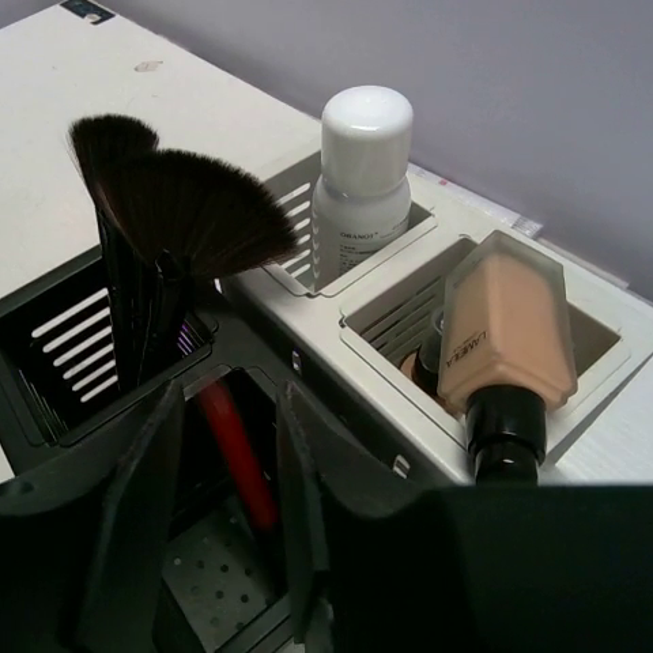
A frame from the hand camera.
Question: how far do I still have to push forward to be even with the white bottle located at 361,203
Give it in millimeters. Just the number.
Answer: 103

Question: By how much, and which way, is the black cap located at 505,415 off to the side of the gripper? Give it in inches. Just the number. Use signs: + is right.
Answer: +3.3

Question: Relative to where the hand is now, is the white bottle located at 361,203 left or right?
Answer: right

